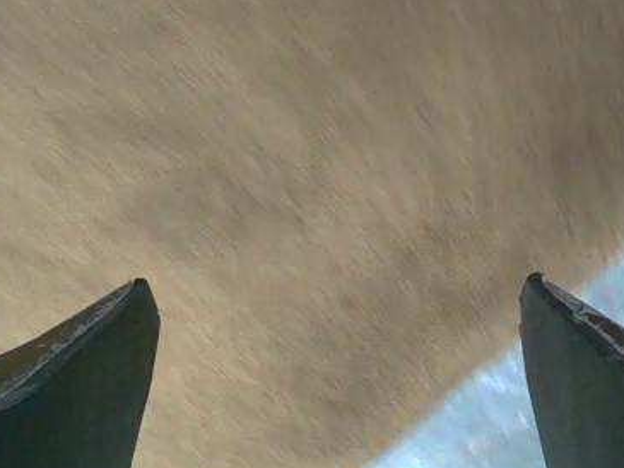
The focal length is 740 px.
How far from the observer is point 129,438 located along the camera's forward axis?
13.4cm

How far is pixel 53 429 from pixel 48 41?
127 millimetres

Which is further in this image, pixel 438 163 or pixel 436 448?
pixel 436 448

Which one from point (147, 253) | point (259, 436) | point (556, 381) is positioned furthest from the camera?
point (259, 436)

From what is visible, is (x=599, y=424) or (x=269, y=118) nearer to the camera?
(x=599, y=424)

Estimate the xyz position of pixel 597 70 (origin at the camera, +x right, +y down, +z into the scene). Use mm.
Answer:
(65, -37, 164)

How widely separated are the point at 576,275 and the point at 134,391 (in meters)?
0.119

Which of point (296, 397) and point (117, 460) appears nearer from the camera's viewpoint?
point (117, 460)

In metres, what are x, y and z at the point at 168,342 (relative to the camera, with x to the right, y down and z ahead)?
(-0.046, 0.035, 0.243)

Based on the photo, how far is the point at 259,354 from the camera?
236 millimetres

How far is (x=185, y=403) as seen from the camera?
0.840 ft

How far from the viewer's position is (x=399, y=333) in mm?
218

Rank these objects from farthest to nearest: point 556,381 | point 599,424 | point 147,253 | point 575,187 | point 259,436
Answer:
point 259,436 → point 147,253 → point 575,187 → point 556,381 → point 599,424

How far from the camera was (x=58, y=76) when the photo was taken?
200 mm

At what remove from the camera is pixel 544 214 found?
18.6 cm

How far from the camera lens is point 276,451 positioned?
0.258 meters

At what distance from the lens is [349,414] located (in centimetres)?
24.0

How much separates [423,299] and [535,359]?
0.240ft

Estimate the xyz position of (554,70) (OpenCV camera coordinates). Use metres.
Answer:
(0.056, -0.037, 0.166)

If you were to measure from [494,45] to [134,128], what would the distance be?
9.8cm

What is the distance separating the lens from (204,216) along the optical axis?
212 mm

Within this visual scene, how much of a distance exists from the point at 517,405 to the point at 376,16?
0.124 meters

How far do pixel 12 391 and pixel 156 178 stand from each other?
123 mm
